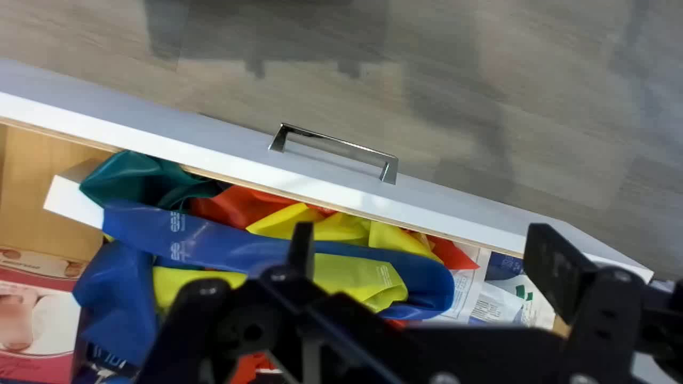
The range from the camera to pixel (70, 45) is 3.9 ft.
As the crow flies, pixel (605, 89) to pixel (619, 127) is 0.5 ft.
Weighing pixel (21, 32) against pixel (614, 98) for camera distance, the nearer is pixel (21, 32).
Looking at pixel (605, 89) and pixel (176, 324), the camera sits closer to pixel (176, 324).
